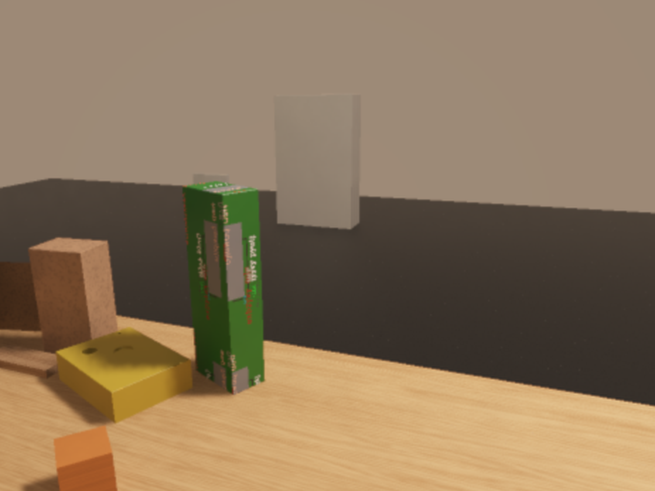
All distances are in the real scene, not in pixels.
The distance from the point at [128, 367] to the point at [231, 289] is 14 cm.
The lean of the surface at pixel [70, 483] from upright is 0 degrees.
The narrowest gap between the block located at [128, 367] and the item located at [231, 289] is 2 cm.
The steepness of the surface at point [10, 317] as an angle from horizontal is 90 degrees.
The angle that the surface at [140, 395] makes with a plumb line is 0 degrees.
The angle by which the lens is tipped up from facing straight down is 74 degrees.
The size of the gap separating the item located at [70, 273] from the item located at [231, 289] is 13 cm.
